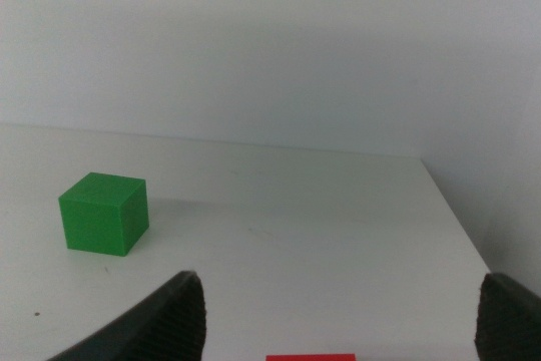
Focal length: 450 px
> What's the z-distance of the green cube from the camera? (in millimeters)
about 371 mm
> Is the green cube located at the right of the gripper, in this picture?
no
